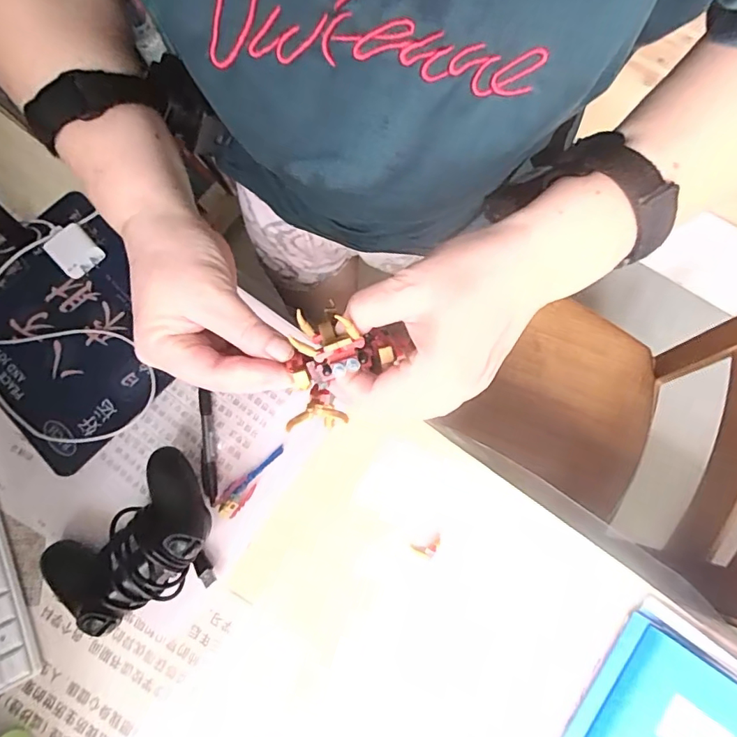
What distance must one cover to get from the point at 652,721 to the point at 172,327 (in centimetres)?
46.1

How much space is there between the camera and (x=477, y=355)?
24.2 cm

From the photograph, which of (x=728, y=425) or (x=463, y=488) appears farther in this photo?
(x=728, y=425)

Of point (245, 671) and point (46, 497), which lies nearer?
point (245, 671)

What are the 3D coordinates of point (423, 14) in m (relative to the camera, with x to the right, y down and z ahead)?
(0.024, -0.155, 0.213)

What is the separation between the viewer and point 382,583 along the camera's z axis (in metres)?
0.431

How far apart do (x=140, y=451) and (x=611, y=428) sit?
0.675 metres

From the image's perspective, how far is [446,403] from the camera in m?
0.260

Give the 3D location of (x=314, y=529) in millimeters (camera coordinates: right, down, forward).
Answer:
(-49, 146, 443)

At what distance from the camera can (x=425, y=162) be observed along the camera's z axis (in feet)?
0.939

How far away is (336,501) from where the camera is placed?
44.4cm

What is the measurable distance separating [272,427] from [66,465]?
20.0cm

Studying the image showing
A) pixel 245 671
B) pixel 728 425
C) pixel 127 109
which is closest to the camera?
pixel 127 109

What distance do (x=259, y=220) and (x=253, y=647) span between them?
43.6 cm

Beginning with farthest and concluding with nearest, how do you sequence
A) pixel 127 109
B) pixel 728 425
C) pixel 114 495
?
pixel 728 425 > pixel 114 495 > pixel 127 109

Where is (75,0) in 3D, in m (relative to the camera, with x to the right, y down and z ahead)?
(-0.169, -0.212, 0.279)

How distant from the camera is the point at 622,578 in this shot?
0.416 meters

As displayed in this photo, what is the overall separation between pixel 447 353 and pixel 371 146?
0.135 metres

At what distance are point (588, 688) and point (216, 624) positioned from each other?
319 mm

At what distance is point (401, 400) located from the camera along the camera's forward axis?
258 millimetres

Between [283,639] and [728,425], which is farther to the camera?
[728,425]

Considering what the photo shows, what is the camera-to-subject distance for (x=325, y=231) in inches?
20.69

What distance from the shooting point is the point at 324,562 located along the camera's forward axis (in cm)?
43.3
